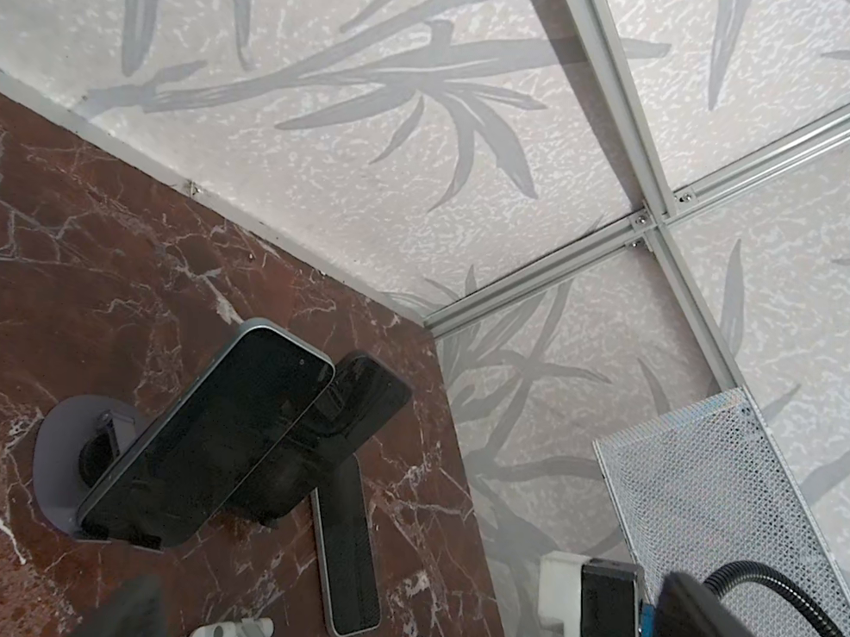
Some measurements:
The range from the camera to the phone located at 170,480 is 32 cm.
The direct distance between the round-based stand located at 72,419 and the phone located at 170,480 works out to 9 cm.
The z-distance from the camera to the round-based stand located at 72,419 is 36 cm.
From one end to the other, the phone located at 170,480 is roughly 15 cm.
